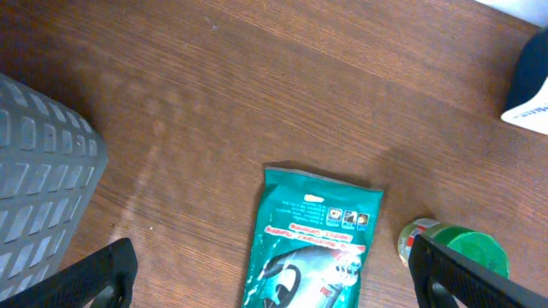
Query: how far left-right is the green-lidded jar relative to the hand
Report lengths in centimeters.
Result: Something like 18.7 cm right.
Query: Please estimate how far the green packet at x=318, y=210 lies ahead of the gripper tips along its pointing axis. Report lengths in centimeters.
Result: Roughly 18.1 cm ahead of the tips.
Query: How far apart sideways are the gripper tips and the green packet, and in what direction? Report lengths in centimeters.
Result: Maybe 5.0 cm right.
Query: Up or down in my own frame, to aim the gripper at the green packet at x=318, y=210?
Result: The gripper should go down.
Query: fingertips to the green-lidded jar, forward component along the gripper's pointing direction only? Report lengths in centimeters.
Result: Estimated 12.3 cm.
